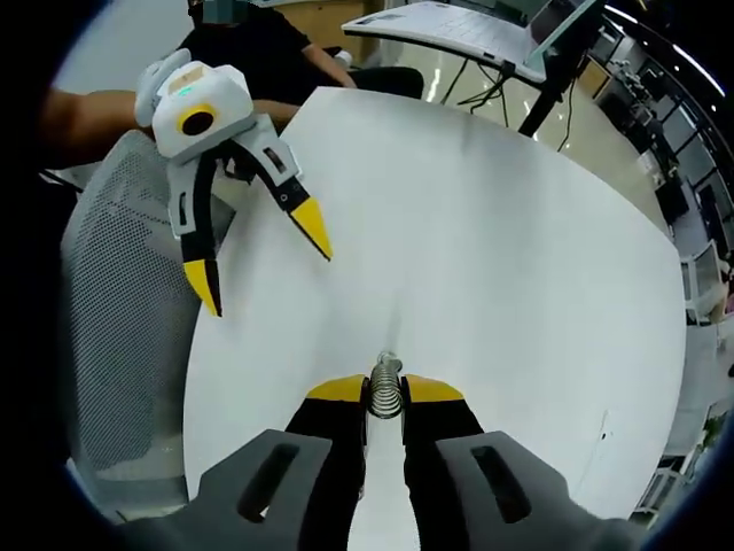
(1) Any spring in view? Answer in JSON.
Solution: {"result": true}
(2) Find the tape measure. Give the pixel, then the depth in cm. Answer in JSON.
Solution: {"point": null, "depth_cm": null}
